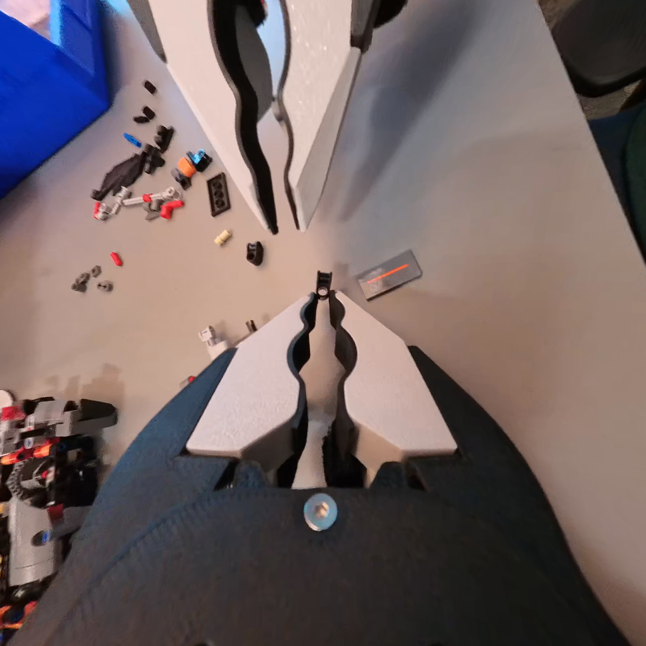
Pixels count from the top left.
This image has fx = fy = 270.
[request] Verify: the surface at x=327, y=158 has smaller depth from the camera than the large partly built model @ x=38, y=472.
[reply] Yes
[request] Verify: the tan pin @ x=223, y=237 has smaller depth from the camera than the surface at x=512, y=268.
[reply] No
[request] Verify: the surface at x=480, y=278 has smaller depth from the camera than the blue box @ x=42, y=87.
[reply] Yes
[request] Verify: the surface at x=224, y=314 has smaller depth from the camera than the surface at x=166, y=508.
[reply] No
